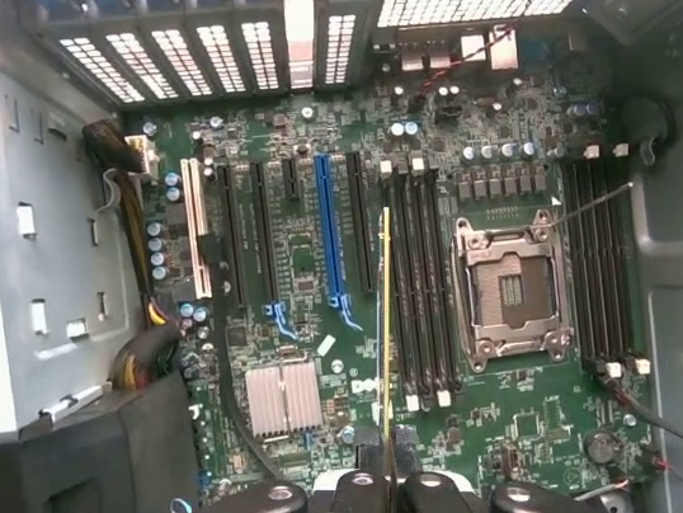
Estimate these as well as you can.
Camera distance of the surface at column 514, row 94?
[A] 657 mm [B] 1286 mm [C] 336 mm
[C]
Tell me which of the surface at column 78, row 340 and the surface at column 417, row 164 sits nearer to the lens.
[A] the surface at column 78, row 340 [B] the surface at column 417, row 164
[A]
By what amount is the CPU socket at column 509, row 286 deeper than the surface at column 353, row 51?
[A] 54 mm [B] 117 mm
[A]
How far is the surface at column 434, row 222 from where the picture was taken?
[A] 228 mm [B] 327 mm
[B]
Estimate the real-world distance between the surface at column 417, row 164 and the CPU socket at column 509, row 286.
[A] 102 mm [B] 63 mm
[A]
Estimate the camera's range to the surface at column 452, row 191.
[A] 331 mm [B] 195 mm
[A]
How distant is the surface at column 452, row 191 from the surface at column 514, row 94?
[A] 45 mm [B] 78 mm [C] 25 mm [D] 15 mm
[B]
